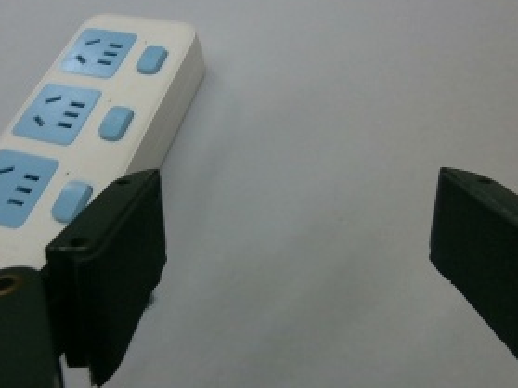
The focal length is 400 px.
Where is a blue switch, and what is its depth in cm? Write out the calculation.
Location: (71, 201)
Edges: (60, 222), (82, 183)
Apparent size = √((82 - 60)² + (222 - 183)²) = 45 px
Actual size ≈ 1.8 cm
Distance from the camera = focal length · actual size / apparent size = 400 · 1.8 / 45 = 16.0 cm
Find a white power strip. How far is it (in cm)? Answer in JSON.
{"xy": [91, 130], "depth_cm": 18.9}
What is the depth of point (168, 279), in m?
0.180
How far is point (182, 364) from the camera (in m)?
0.160
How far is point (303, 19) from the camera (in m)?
0.265
